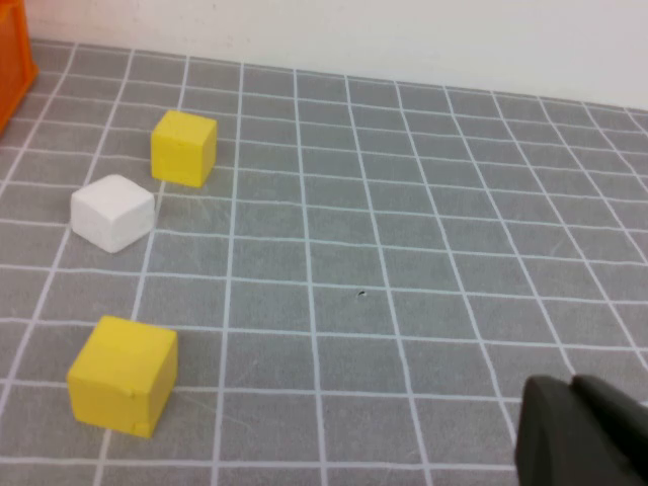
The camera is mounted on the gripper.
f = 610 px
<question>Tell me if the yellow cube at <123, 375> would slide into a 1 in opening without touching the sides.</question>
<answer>no</answer>
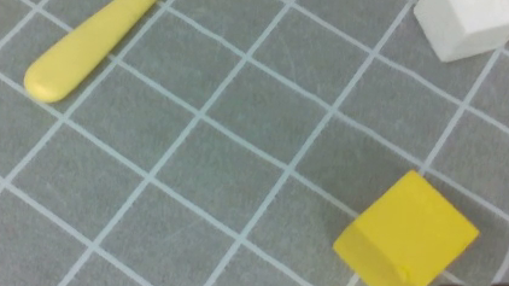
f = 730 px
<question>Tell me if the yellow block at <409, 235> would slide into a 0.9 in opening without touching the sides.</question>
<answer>no</answer>
